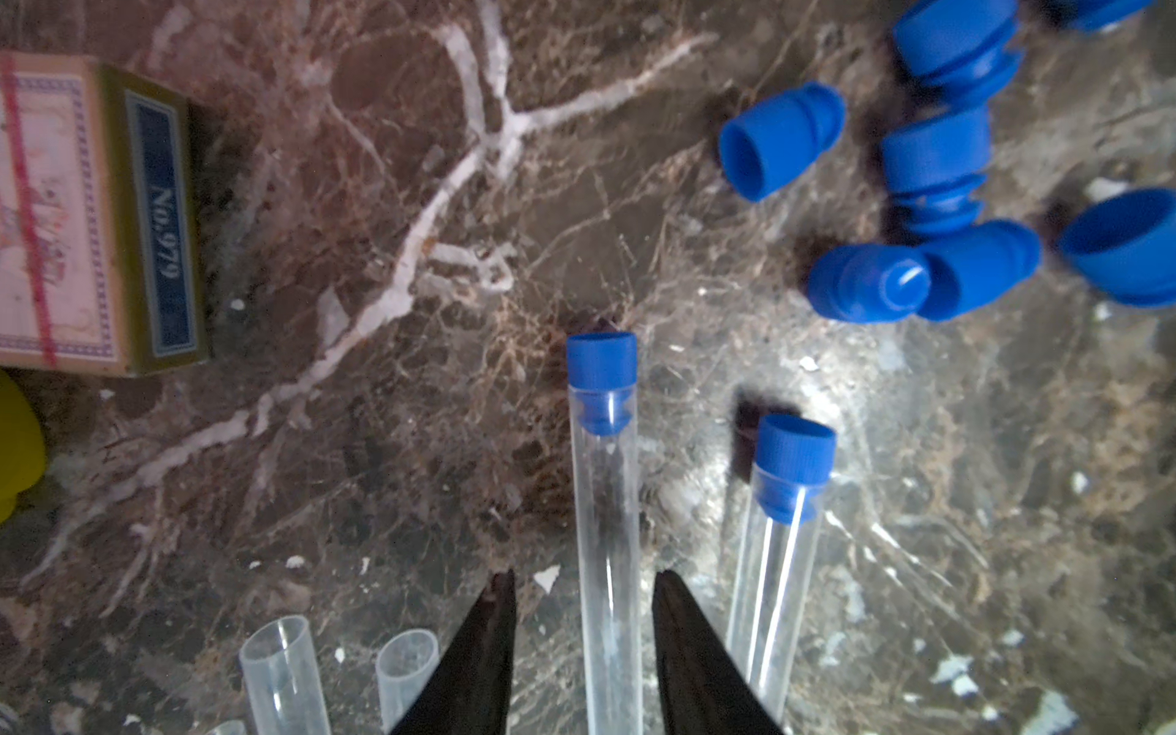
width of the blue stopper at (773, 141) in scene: 14mm
